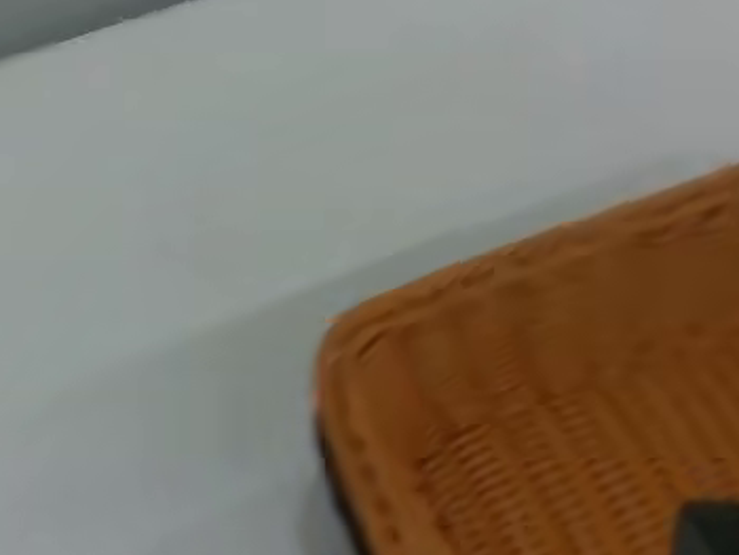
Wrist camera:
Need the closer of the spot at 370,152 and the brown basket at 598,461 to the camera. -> The brown basket at 598,461.
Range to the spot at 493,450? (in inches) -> 22 inches.
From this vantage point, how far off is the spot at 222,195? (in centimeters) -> 71 centimeters.
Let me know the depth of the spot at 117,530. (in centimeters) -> 61 centimeters.
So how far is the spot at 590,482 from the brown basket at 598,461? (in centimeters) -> 1 centimeter.
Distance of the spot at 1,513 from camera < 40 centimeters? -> No.
